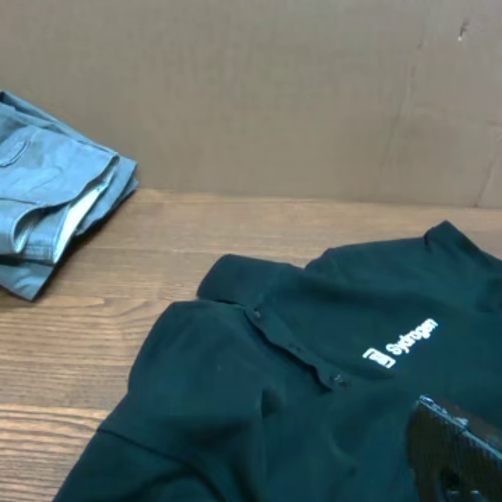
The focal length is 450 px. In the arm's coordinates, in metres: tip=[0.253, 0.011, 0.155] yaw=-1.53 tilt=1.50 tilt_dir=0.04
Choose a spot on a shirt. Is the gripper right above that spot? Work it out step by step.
Shirt: at (377, 391)
Where the gripper would land: below the picture
Offset right in the picture ≈ 0.134 m
Offset up in the picture ≈ 0.155 m
Picture right, in the arm's axes = (cos(yaw), sin(yaw)) = (cos(-1.53), sin(-1.53)) = (0.041, -0.999)
Picture up, in the arm's axes = (-sin(yaw), cos(yaw)) = (0.999, 0.041)
Move = offset right × picture right + offset up × picture up = 0.134 × (0.041, -0.999) + 0.155 × (0.999, 0.041) = (0.160, -0.128) m
Target = tip + move = (0.253, 0.011) + (0.160, -0.128) = (0.413, -0.117) m
Distance to move = √(0.160² + (-0.128)²) = 0.205 m
Lined up (within 0.02 m)? 0.205 ≥ 0.02, so no
